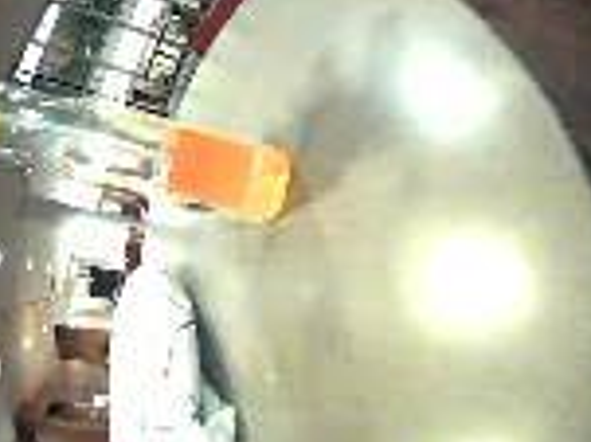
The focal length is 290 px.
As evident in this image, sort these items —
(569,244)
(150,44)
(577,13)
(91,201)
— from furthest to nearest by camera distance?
(91,201)
(150,44)
(577,13)
(569,244)

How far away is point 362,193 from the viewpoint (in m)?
0.104

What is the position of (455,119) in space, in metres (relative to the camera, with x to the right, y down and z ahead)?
(0.045, -0.029, 0.074)

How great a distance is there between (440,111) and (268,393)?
5.88 inches

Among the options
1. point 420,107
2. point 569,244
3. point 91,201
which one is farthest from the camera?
point 91,201

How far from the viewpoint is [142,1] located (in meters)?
3.669

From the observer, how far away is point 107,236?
16.623ft

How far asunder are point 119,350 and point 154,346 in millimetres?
70

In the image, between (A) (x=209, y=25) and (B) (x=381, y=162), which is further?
(A) (x=209, y=25)

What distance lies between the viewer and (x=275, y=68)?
200 millimetres

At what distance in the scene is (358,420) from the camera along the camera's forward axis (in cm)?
9.0

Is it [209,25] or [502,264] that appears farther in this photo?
[209,25]

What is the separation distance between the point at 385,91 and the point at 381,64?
0.014m

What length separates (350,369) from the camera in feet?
0.318

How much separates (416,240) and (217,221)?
7.62 inches

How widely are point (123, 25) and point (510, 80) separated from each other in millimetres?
5336

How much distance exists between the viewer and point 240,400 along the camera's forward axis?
6.72 inches

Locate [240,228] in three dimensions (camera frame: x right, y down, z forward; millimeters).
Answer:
(-36, 5, 200)

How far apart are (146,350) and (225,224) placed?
0.416 ft

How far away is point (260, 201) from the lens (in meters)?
0.147

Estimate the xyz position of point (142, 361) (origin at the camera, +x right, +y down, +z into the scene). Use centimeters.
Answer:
(-13.2, 11.7, 23.1)

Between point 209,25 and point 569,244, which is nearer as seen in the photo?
point 569,244

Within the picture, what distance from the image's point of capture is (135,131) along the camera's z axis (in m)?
0.115
